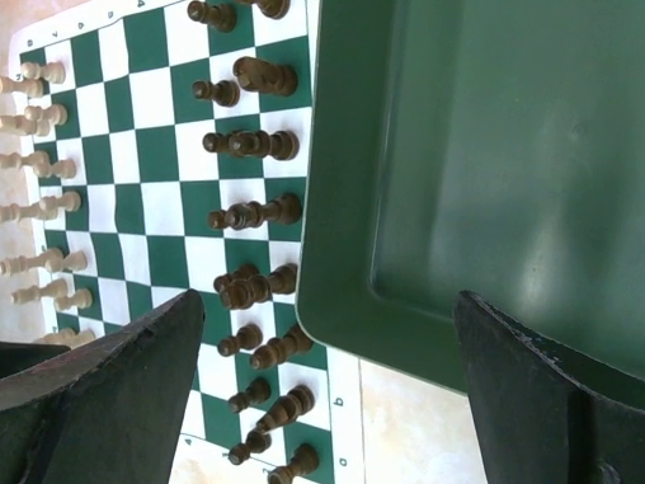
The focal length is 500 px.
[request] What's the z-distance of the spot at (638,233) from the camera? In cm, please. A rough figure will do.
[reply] Close to 19cm.
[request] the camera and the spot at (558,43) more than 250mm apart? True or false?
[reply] false
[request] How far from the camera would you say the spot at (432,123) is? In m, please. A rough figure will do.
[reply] That's 0.23m.
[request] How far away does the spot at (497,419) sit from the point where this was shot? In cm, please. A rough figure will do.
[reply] I'd say 11cm.
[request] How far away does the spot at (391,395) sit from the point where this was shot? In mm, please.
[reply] Somewhere near 265mm.
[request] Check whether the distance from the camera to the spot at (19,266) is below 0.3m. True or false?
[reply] false
